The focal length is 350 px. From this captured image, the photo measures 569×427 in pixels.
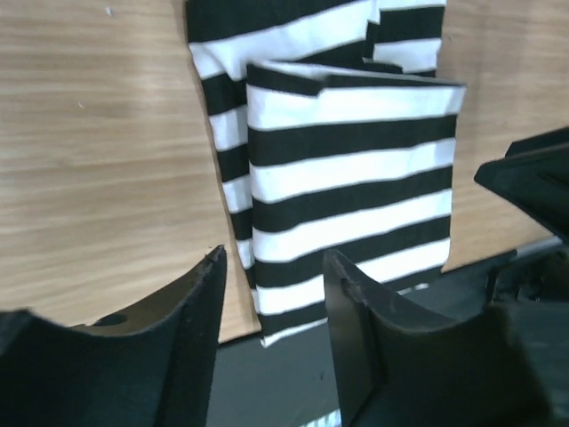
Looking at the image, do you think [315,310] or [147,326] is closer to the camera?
[147,326]

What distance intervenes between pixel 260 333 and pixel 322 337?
5.5cm

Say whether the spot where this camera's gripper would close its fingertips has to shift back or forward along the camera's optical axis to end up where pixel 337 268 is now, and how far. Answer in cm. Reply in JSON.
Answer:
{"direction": "back", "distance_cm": 2.8}

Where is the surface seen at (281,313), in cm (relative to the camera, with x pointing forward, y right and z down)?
(22.3, -0.3, 6.3)

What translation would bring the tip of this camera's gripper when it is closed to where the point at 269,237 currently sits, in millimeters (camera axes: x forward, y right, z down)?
(48, -5, -6)

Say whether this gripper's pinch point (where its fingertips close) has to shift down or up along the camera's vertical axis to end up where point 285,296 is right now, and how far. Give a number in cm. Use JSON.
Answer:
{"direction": "down", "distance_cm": 3.2}

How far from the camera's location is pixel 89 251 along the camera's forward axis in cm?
18.1

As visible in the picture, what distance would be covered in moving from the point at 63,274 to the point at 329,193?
151mm

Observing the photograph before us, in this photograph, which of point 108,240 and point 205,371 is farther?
point 108,240

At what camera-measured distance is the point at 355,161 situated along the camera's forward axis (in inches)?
8.37

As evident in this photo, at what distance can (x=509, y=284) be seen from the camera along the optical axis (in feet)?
1.204

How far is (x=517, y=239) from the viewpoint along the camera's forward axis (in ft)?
1.191

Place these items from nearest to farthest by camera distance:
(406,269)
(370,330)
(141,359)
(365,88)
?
(141,359), (370,330), (365,88), (406,269)

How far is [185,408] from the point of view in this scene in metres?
0.083

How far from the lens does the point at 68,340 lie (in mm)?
40

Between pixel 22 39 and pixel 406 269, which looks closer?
pixel 22 39

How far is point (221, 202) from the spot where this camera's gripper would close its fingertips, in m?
0.070

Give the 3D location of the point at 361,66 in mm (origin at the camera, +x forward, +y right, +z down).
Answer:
(203, 44, -87)

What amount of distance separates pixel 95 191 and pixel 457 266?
30.8cm

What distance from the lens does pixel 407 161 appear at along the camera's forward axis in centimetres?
23.3

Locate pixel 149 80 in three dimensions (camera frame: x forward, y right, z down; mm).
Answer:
(169, -66, -66)

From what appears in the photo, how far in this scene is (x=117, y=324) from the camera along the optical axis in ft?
0.236

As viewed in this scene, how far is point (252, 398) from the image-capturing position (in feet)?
0.854

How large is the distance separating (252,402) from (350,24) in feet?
0.866

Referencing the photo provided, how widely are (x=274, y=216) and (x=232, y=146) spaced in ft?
0.144

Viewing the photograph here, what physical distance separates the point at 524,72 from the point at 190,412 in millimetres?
344

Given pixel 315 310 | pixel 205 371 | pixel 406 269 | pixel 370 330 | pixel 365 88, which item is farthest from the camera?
pixel 406 269
